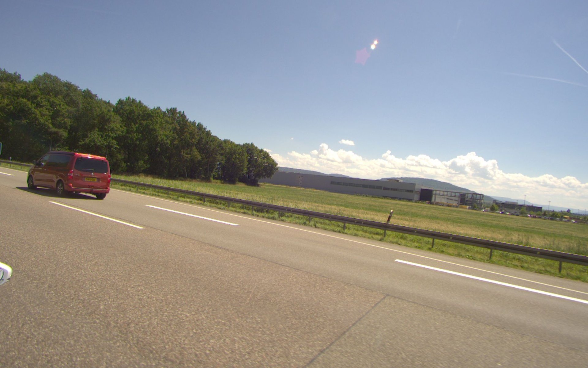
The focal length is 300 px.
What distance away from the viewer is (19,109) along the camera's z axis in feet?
195

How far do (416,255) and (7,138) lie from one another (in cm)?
8612

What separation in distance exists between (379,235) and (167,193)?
58.2ft

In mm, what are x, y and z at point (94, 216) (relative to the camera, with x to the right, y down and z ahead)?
(-6165, 723, 9266)

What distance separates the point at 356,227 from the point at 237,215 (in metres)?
6.40

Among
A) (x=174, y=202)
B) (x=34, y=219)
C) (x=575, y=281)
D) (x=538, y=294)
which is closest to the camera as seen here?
(x=538, y=294)

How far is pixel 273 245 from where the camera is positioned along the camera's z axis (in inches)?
327

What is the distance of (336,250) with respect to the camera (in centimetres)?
894

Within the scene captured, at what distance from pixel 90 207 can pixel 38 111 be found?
7092 centimetres

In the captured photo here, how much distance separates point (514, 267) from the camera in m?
10.0

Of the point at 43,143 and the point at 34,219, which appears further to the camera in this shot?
the point at 43,143

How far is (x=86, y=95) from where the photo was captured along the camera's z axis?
77295 mm

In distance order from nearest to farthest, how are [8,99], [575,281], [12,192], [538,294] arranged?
[538,294]
[575,281]
[12,192]
[8,99]

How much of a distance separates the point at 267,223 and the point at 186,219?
3838 millimetres

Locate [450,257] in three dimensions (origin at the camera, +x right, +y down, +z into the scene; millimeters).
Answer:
(5376, 2184, 10484)

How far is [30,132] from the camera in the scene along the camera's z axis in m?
63.0

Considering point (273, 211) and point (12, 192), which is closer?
point (12, 192)

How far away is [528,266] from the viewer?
10.4 m

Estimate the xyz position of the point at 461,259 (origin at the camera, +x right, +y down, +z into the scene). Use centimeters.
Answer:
(569, 222, 1031)

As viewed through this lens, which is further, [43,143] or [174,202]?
[43,143]

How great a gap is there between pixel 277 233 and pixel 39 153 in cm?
7861

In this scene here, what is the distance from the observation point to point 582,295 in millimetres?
7146

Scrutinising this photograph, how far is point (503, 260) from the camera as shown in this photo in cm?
1090
